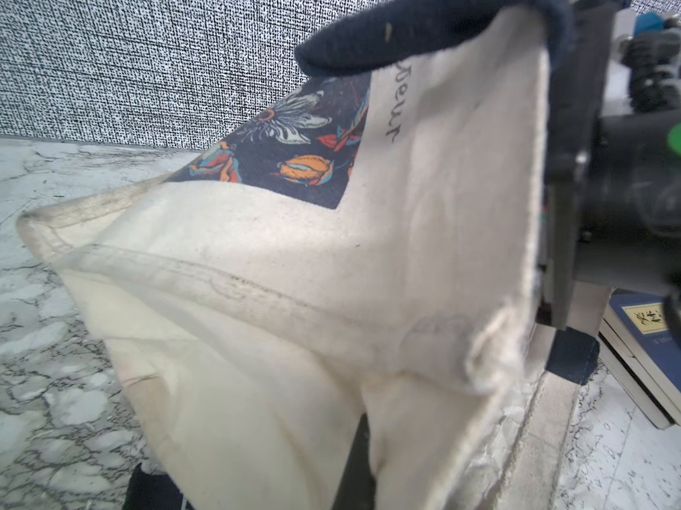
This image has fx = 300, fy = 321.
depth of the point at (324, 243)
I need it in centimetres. I'd say 10.8 centimetres.
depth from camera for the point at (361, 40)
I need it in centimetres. It's about 7.7 centimetres away.
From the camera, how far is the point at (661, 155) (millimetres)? Its depth is about 65 millimetres.
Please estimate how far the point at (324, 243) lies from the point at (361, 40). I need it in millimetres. Estimated: 58 millimetres.
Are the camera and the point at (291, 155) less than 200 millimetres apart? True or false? true
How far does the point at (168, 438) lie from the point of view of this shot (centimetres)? The depth is 16.3 centimetres.
